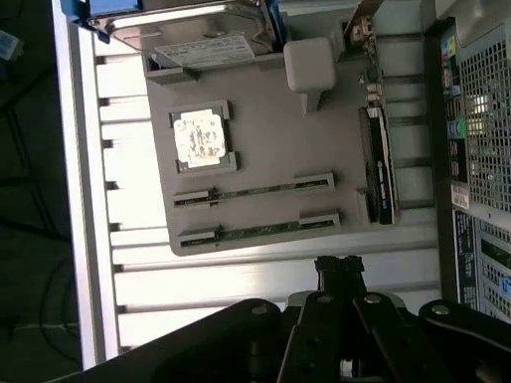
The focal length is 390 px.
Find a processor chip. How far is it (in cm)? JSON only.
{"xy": [200, 139], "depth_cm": 34.8}
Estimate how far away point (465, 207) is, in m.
0.326
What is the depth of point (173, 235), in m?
0.364
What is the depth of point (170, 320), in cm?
37.2
